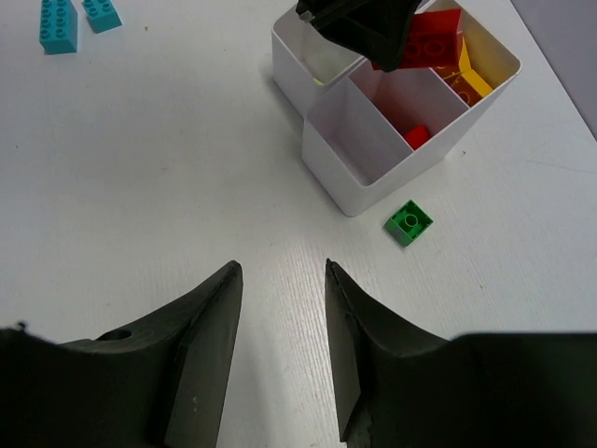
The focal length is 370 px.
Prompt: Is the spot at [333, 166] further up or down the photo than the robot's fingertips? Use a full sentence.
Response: In the photo, the spot at [333, 166] appears further up.

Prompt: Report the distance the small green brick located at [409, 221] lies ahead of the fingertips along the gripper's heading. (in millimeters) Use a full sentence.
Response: The forward distance from the fingertips along the approach axis to the small green brick located at [409, 221] is 158 mm.

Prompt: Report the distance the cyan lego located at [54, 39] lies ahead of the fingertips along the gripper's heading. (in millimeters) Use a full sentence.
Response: The forward distance from the fingertips along the approach axis to the cyan lego located at [54, 39] is 341 mm.

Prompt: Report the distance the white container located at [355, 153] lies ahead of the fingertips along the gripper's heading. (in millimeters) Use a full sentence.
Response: The forward distance from the fingertips along the approach axis to the white container located at [355, 153] is 222 mm.

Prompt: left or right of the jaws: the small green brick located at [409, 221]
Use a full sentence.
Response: Measured against the claw, the small green brick located at [409, 221] lies right.

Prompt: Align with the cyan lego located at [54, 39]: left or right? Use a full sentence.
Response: Relative to the end effector, the cyan lego located at [54, 39] falls on the left.

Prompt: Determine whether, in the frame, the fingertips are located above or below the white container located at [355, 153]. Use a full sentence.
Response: The fingertips appear below the white container located at [355, 153] in the frame.

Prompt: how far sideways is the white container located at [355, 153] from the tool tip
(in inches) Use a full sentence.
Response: The TCP must translate sideways to align with the white container located at [355, 153], by 2.5 in to the right.

